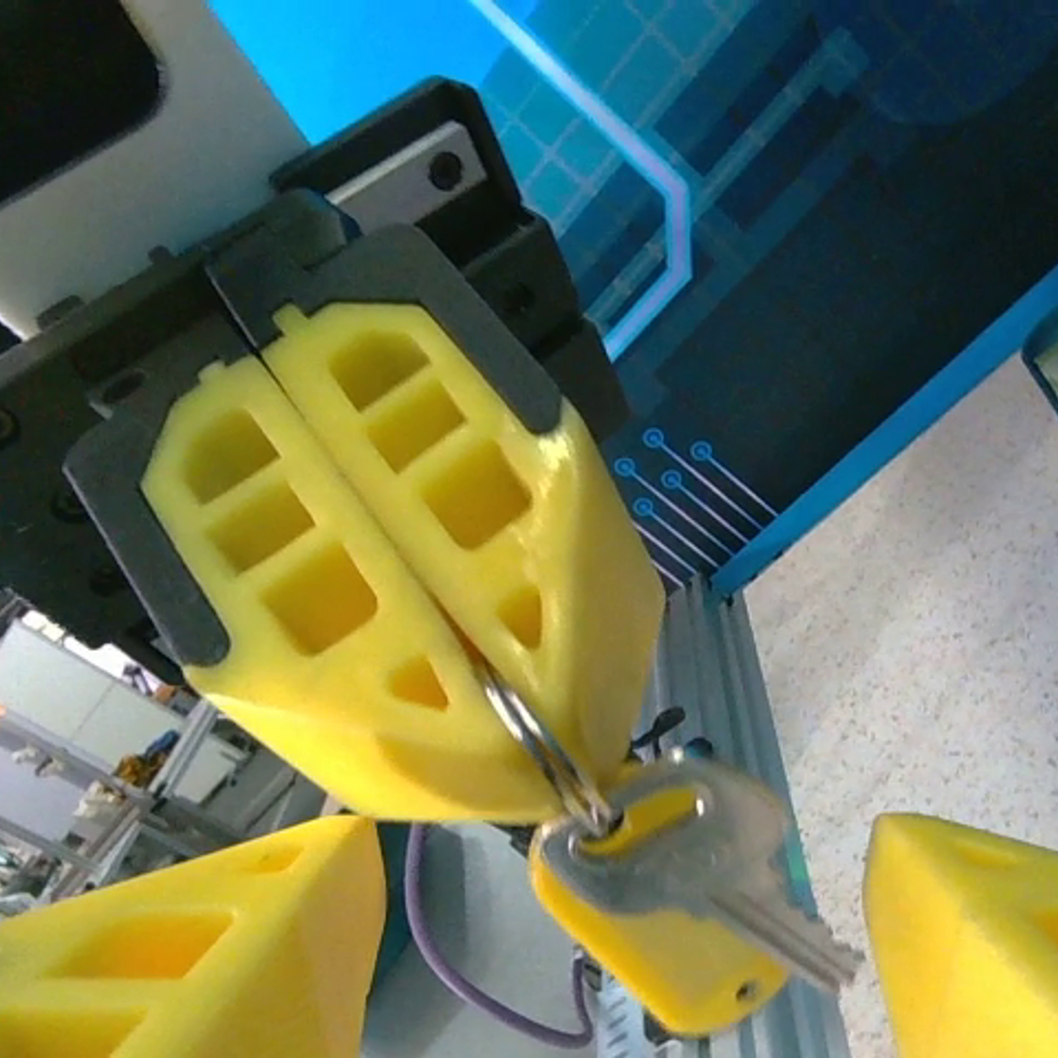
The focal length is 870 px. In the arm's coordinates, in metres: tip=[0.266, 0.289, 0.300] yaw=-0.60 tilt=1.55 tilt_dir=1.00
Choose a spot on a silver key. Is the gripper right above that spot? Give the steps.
Silver key: at (750, 849)
Spot straight below the gripper: (622, 858)
Gap right in the image ≈ 0.013 m
Gap up in the image ≈ -0.002 m
Image right, in the arm's axes = (cos(yaw), sin(yaw)) = (cos(-0.60), sin(-0.60)) = (0.825, -0.565)
Image up, in the arm's axes = (-sin(yaw), cos(yaw)) = (0.565, 0.825)
Move = gap right · image right + gap up · image up = 0.013 · (0.825, -0.565) + (-0.002) · (0.565, 0.825) = (0.010, -0.009) m
Target = tip + move = (0.266, 0.289) + (0.010, -0.009) = (0.276, 0.280) m
Length of the move = √(0.010² + (-0.009)²) = 0.013 m
Lined up (within 0.02 m)? 0.013 < 0.02, so yes
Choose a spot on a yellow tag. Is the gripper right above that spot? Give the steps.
Yellow tag: at (662, 970)
Spot straight below the gripper: (622, 858)
Gap right in the image ≈ -0.008 m, after correcting for the viewing angle (in raw pixels, the point is right of the landing spot)
Gap up in the image ≈ -0.002 m
Image right, in the arm's axes = (cos(yaw), sin(yaw)) = (cos(-0.60), sin(-0.60)) = (0.825, -0.565)
Image up, in the arm's axes = (-sin(yaw), cos(yaw)) = (0.565, 0.825)
Move = gap right · image right + gap up · image up = -0.008 · (0.825, -0.565) + (-0.002) · (0.565, 0.825) = (-0.008, 0.003) m
Target = tip + move = (0.266, 0.289) + (-0.008, 0.003) = (0.258, 0.292) m
Length of the move = √((-0.008)² + 0.003²) = 0.009 m
Lined up (within 0.02 m)? 0.009 < 0.02, so yes
